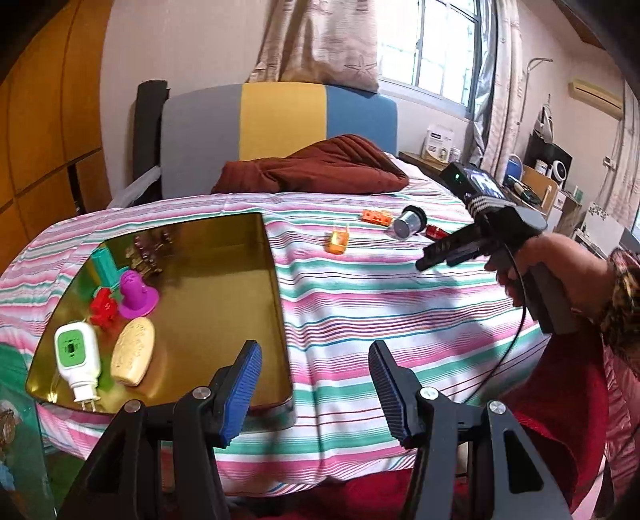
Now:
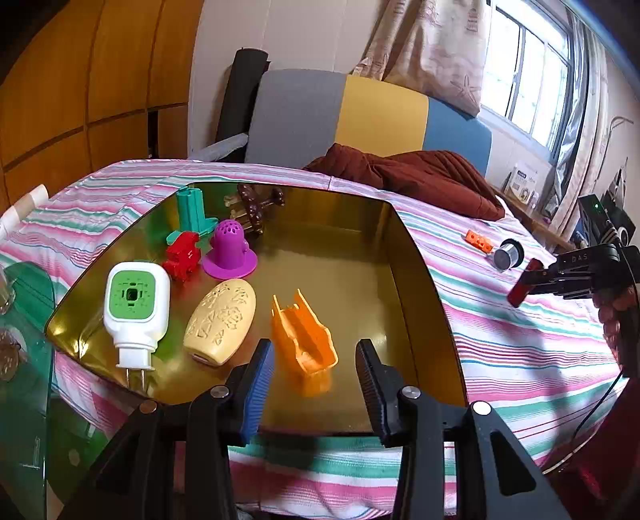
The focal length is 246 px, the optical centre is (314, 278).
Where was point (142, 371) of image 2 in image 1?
[92, 401]
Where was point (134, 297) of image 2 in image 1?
[73, 349]
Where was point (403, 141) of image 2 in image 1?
[305, 134]
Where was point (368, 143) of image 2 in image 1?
[272, 146]
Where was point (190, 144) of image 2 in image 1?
[112, 186]
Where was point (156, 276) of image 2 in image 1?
[83, 331]
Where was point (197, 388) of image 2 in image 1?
hidden
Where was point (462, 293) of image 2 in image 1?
[349, 276]
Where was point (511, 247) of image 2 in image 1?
[410, 214]
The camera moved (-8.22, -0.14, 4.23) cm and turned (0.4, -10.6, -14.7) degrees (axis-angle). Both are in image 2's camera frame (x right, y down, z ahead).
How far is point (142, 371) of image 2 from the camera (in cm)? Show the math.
Match in image 1: (92, 401)
Lens distortion: too large to triangulate
Depth ≈ 12.6 cm
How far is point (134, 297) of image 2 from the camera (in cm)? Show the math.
Match in image 1: (73, 349)
Lens distortion: too large to triangulate
Depth ≈ 13.2 cm
